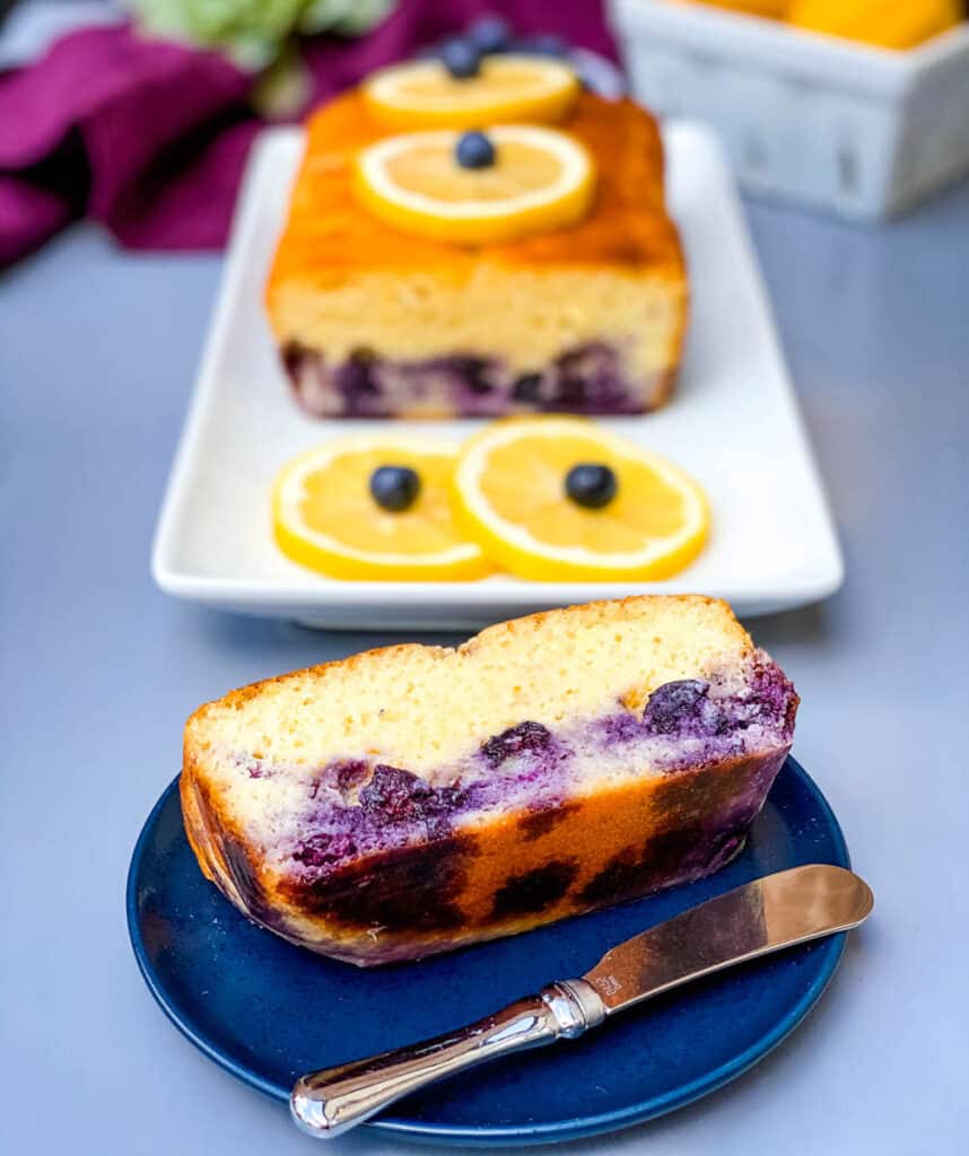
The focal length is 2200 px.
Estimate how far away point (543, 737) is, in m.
0.472
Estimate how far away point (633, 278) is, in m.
0.644
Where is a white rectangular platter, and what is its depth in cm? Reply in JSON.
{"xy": [692, 432], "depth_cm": 66.4}
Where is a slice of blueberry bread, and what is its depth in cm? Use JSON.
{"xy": [487, 777], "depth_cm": 46.6}
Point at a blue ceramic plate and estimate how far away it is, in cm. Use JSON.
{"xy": [439, 996], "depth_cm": 45.6}
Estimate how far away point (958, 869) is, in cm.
51.0
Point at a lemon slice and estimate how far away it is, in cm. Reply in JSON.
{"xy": [564, 526], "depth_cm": 57.9}
